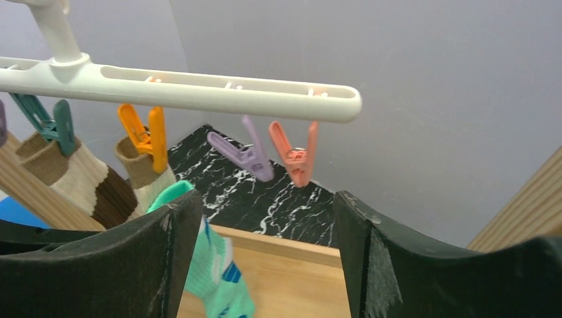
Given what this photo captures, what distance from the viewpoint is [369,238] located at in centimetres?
9.2

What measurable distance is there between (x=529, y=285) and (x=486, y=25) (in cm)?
42.2

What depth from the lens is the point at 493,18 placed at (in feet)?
1.12

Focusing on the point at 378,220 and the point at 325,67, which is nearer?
the point at 378,220

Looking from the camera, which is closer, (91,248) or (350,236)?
(91,248)

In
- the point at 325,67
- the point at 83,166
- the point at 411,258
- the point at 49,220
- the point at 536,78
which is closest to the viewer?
the point at 411,258

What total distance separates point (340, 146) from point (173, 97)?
0.48 meters

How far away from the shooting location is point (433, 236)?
59.3 cm

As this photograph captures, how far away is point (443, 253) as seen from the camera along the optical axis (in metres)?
0.06

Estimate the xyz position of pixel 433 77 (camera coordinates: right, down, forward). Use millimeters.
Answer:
(224, -125, 421)

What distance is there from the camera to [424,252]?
0.210 ft

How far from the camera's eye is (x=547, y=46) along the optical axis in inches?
12.81

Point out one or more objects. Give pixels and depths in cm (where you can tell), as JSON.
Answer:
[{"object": "purple clip", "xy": [242, 156]}, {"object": "orange clip", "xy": [146, 136], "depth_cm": 22.4}, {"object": "teal clip", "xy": [64, 126], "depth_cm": 23.6}]

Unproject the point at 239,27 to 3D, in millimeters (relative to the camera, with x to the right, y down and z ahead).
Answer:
(-88, -283, 601)

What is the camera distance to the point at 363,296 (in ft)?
0.32

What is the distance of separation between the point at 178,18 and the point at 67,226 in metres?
0.54

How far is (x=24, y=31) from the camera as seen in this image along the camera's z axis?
20.08 inches

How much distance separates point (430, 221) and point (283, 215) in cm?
31.1
